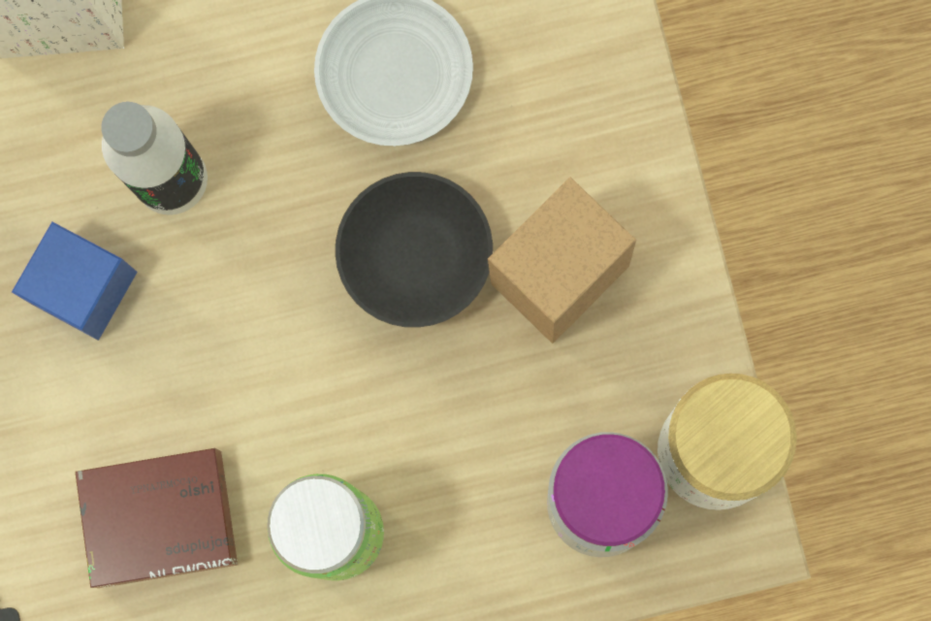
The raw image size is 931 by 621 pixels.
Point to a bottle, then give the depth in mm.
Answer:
(152,157), 1170 mm

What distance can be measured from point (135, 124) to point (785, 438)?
1.371 feet

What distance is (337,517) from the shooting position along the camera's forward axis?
1.123m

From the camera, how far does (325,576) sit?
1.137 metres

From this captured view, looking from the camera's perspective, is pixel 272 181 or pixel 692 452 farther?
pixel 272 181

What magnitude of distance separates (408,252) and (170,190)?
15.8 centimetres

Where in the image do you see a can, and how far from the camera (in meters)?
(726, 441), 1.139 meters

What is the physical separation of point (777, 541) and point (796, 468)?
0.798m

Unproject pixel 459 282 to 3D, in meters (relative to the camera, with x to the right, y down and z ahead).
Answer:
(-0.004, -0.018, 1.260)

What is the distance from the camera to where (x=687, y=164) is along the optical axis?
1.276 metres

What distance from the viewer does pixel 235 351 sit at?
126.8 centimetres

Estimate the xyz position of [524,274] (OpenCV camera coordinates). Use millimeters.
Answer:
(35, -22, 1173)

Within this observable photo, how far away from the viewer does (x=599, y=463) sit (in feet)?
3.625

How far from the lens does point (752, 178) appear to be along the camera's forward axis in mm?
2070

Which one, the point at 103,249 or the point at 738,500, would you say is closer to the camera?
the point at 738,500

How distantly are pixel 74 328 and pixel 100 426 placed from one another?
0.066m

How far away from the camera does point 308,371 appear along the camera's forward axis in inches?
49.78

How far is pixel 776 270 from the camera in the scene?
80.88 inches
